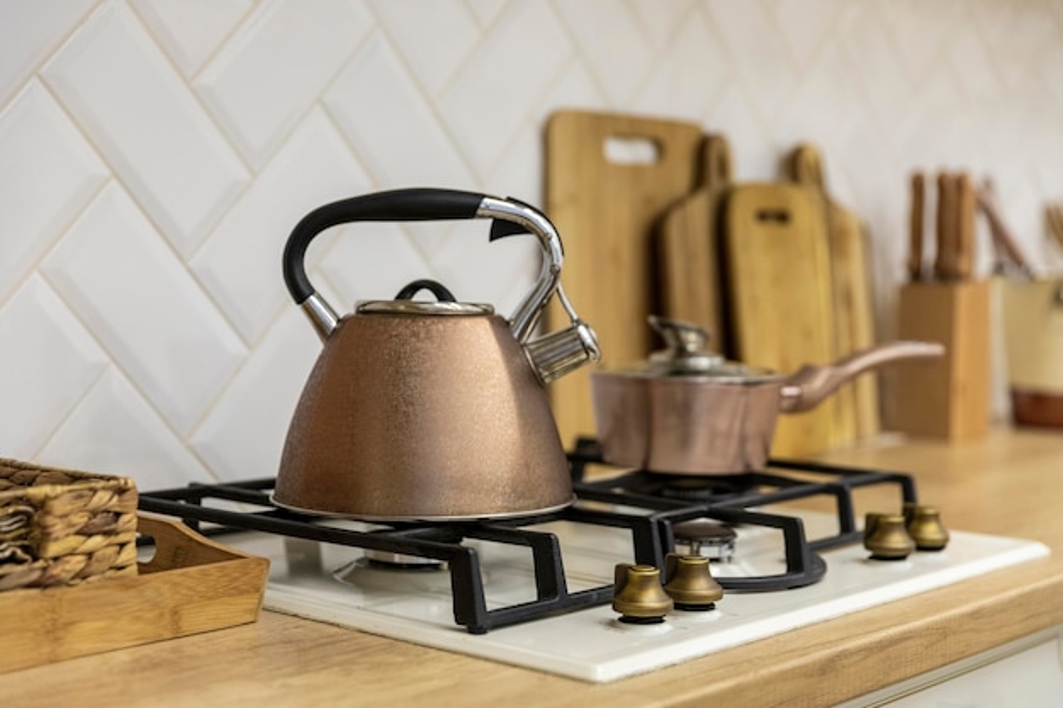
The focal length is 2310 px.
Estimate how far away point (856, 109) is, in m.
2.744
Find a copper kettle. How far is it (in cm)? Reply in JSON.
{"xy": [430, 386], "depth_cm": 170.2}
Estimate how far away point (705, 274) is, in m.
2.442
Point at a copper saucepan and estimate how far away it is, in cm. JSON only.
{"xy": [714, 404], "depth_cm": 200.8}
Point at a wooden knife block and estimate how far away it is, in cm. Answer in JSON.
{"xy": [955, 372], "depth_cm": 269.9}
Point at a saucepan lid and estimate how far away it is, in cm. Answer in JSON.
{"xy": [693, 357], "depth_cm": 204.4}
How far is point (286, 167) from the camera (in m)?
2.053
